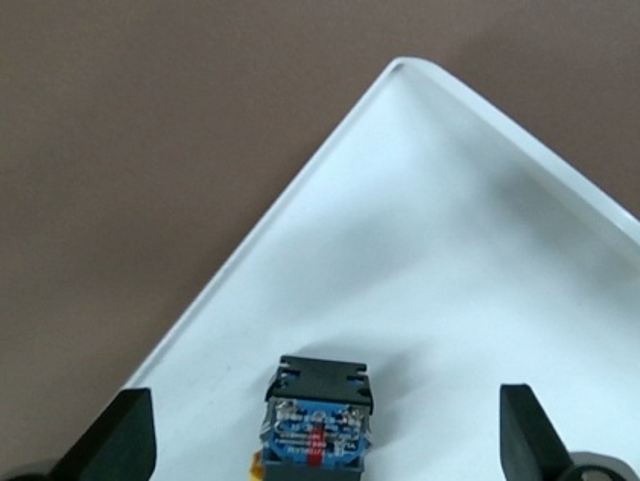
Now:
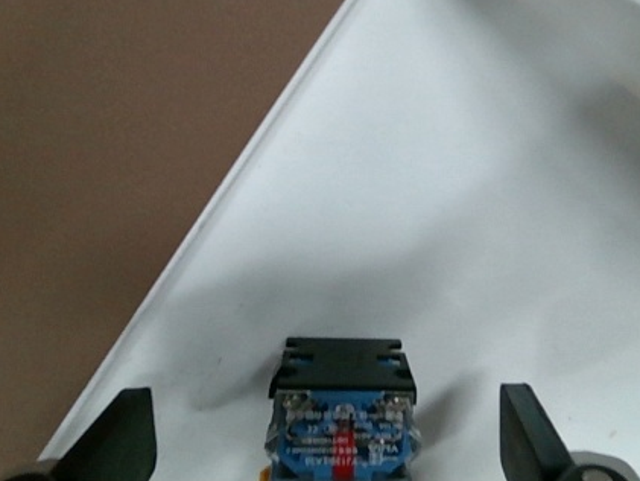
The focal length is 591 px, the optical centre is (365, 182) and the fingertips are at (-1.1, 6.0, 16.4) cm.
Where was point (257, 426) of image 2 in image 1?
[254, 420]
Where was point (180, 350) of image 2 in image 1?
[200, 358]
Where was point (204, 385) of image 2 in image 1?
[215, 386]
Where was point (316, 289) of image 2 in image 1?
[306, 320]
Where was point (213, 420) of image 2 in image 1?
[220, 412]
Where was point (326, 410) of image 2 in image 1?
[306, 414]
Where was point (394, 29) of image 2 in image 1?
[379, 134]
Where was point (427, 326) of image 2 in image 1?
[385, 354]
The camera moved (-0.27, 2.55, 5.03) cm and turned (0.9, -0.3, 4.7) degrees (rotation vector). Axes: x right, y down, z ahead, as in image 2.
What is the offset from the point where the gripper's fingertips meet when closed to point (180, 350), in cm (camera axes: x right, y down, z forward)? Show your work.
In image 1: (200, 358)
Lens distortion: small
Corrected for the turn = (200, 358) rotated by (-0.9, 0.3, -4.7) degrees = (218, 381)
Shift in x = 218 - 180 = 38 px
Pixels from centre = 218 - 365 = -147 px
Depth = (focal length * move right - pixels from centre * move ahead) / shift = (591 * (-0.27) - (-147) * 5.03) / 38 = (-159.57 - (-739.41)) / 38 = 579.84 / 38 = 15.3 cm
Right of the camera = (x - centre x) * depth / focal length = (180 - 365) * 15.3 / 591 = -4.8 cm
Down from the camera = (y - centre y) * depth / focal length = (350 - 182) * 15.3 / 591 = 4.3 cm
Offset = (right, down, depth) - fingertips = (-4.8, 4.3, 15.3) - (-1.1, 6.0, 16.4) = (-3.7, -1.7, -1.1) cm
Is that point where the fingertips would close? maybe
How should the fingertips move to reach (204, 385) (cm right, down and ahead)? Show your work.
In image 1: (215, 386)
Lens distortion: small
Corrected for the turn = (215, 386) rotated by (-0.9, 0.3, -4.7) degrees = (235, 408)
Shift in x = 235 - 204 = 31 px
Pixels from centre = 235 - 365 = -130 px
Depth = (focal length * move right - pixels from centre * move ahead) / shift = (591 * (-0.27) - (-130) * 5.03) / 31 = (-159.57 - (-653.9)) / 31 = 494.33 / 31 = 15.9 cm
Right of the camera = (x - centre x) * depth / focal length = (204 - 365) * 15.9 / 591 = -4.3 cm
Down from the camera = (y - centre y) * depth / focal length = (385 - 182) * 15.9 / 591 = 5.5 cm
Offset = (right, down, depth) - fingertips = (-4.3, 5.5, 15.9) - (-1.1, 6.0, 16.4) = (-3.2, -0.5, -0.5) cm
Is that point where the fingertips would close? maybe
